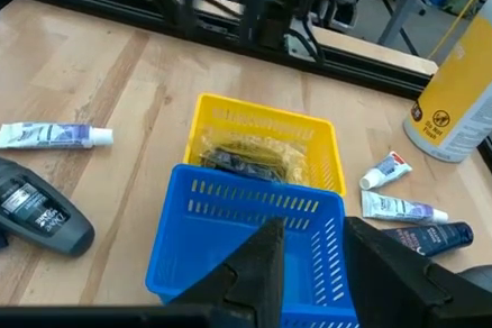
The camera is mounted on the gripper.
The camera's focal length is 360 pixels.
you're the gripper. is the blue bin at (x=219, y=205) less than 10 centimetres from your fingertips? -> no
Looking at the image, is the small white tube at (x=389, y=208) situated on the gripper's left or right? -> right
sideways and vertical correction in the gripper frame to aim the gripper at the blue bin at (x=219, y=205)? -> 6.4 centimetres left, 9.1 centimetres down
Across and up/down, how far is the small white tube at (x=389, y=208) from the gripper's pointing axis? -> 11.7 centimetres right, 13.1 centimetres down
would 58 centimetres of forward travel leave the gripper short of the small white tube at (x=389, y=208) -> no
